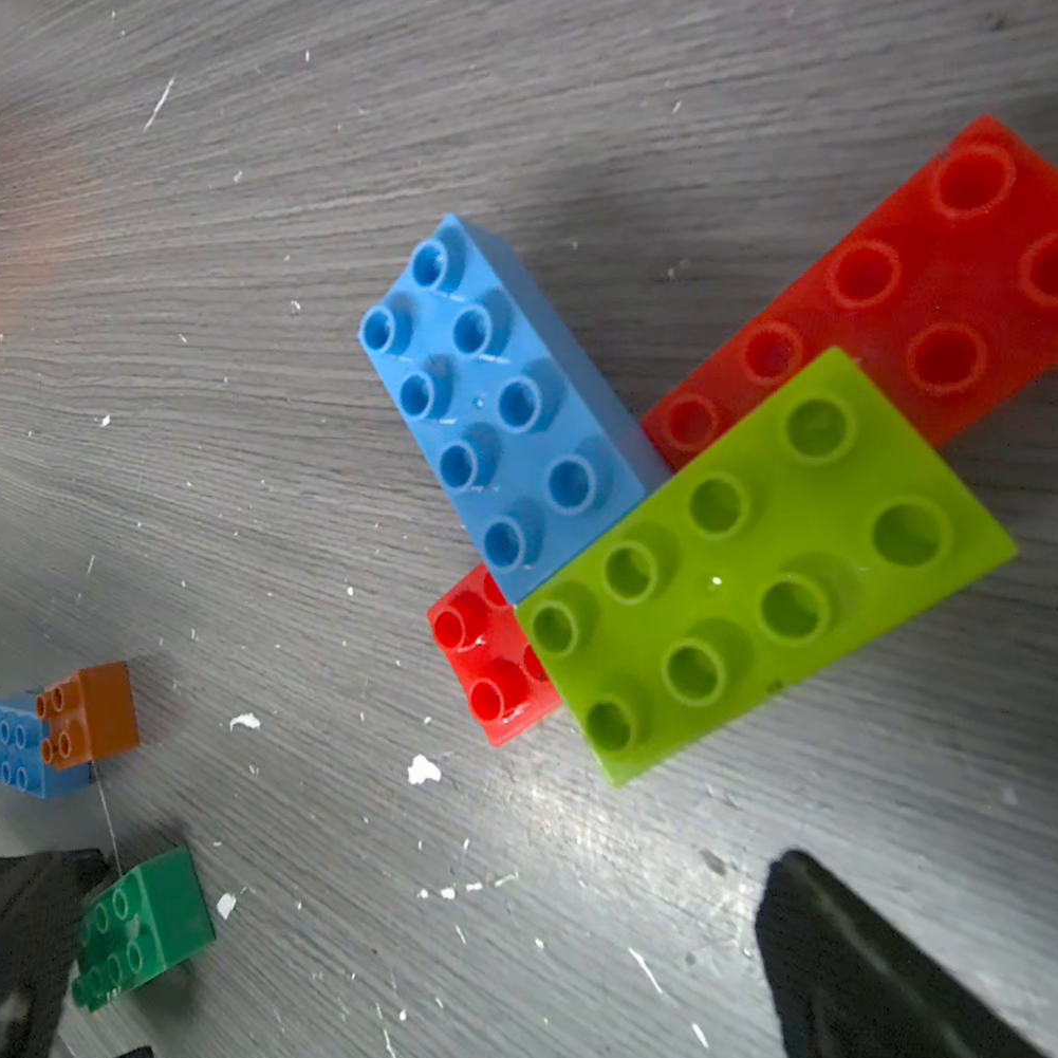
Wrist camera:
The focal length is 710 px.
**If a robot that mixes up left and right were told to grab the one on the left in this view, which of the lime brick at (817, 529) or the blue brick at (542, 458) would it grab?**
the lime brick

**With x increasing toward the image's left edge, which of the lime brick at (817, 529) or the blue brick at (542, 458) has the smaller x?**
the lime brick

